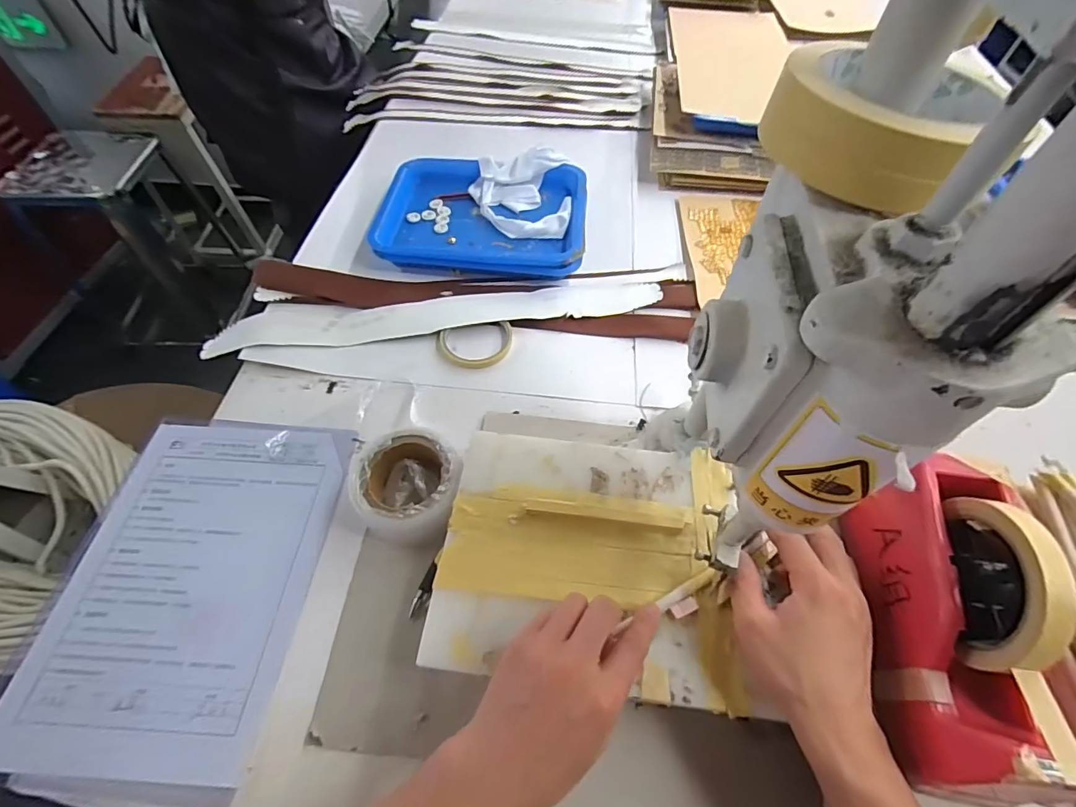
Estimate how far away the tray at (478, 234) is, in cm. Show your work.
Endpoints: (367, 229), (585, 237)
True span ≈ 31.1 cm
Span in pixels = √((585 - 367)² + (237 - 229)²) = 218 px
Focal length ≈ 480 px
Distance = focal length × true span / span in pixels = 480 × 31.1 / 218 = 68.5 cm
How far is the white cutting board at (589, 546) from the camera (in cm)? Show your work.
Endpoints: (416, 652), (738, 652)
True span ≈ 26.0 cm
Span in pixels = 738 - 416 = 322 px
Distance = focal length × true span / span in pixels = 480 × 26.0 / 322 = 38.8 cm
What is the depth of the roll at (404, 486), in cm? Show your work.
Endpoints: (405, 428), (405, 545)
True span ≈ 11.2 cm
Span in pixels = 545 - 428 = 117 px
Distance = focal length × true span / span in pixels = 480 × 11.2 / 117 = 45.9 cm
